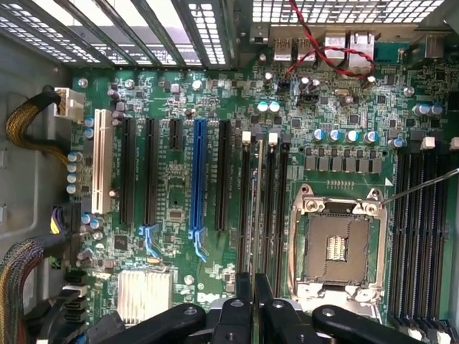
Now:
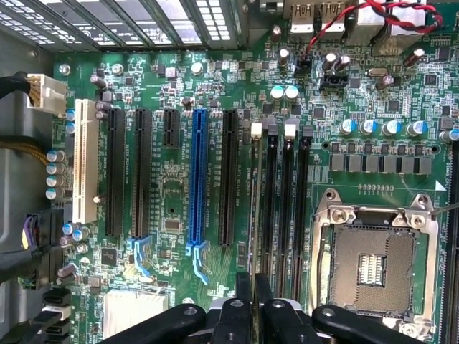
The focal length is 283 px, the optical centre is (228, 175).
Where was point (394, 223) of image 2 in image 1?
[353, 211]
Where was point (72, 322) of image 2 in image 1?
[88, 299]
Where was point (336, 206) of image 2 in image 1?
[309, 198]
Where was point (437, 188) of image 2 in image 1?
[386, 184]
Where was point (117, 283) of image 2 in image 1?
[128, 264]
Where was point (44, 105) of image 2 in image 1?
[68, 114]
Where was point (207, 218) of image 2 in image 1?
[205, 208]
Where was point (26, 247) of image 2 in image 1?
[56, 232]
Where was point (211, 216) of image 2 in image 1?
[208, 206]
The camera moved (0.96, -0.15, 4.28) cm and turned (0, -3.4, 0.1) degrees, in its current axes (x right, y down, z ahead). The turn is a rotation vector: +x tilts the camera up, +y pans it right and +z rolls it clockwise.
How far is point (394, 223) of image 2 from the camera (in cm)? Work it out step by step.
Same point in image 1: (353, 211)
Lens distortion: small
Corrected for the turn = (353, 211) rotated by (0, 3.4, -0.1) degrees = (374, 212)
Shift in x = 374 − 394 = -20 px
Pixels from centre = 374 − 228 = 146 px
Depth = (focal length × move right − pixels from centre × move ahead) ÷ shift = (283 × 0.96 − 146 × 4.28) ÷ (-20) = (271.68 − 624.88) ÷ (-20) = -353.2 ÷ (-20) = 17.7 cm
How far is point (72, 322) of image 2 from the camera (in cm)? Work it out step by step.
Same point in image 1: (88, 299)
Lens distortion: small
Corrected for the turn = (88, 299) rotated by (0, 3.4, -0.1) degrees = (109, 296)
Shift in x = 109 − 72 = 37 px
Pixels from centre = 109 − 228 = -119 px
Depth = (focal length × move right − pixels from centre × move ahead) ÷ shift = (283 × 0.96 − (-119) × 4.28) ÷ 37 = (271.68 − (-509.32)) ÷ 37 = 781 ÷ 37 = 21.1 cm
